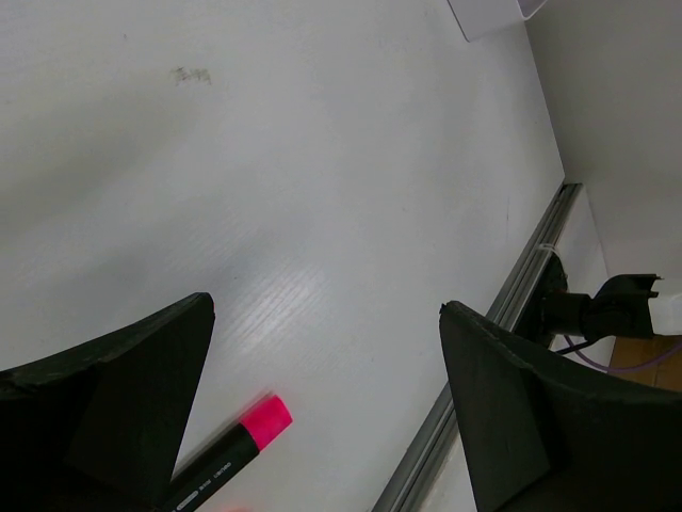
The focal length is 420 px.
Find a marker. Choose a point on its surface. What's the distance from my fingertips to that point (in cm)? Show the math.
Where the fingertips would meet: pixel (323, 306), depth ≈ 14.9 cm
Marker: pixel (269, 418), depth ≈ 29.4 cm
Forward = object depth - fingertip depth = 29.4 - 14.9 = 14.5 cm
Right of the fingertips ≈ -4.5 cm
Down from the fingertips ≈ 9.5 cm
Straight-line distance = √(forward² + right² + down²) = √(14.5² + (-4.5)² + 9.5²) = 17.9 cm
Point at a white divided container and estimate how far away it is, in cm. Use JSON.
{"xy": [480, 16], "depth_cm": 47.6}
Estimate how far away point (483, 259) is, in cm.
52.8
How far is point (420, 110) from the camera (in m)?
0.441
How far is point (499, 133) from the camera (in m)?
0.562
